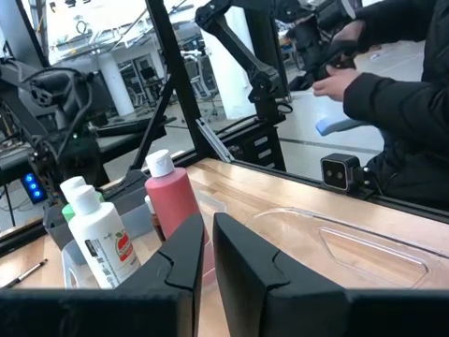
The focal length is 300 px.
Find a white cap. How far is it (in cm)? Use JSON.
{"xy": [160, 163], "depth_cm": 34.9}
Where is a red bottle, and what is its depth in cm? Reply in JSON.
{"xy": [170, 192], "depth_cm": 34.1}
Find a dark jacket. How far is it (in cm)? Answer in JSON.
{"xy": [422, 111], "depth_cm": 46.2}
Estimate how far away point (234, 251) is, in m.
0.079
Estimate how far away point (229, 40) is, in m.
0.814
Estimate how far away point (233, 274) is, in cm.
8.0
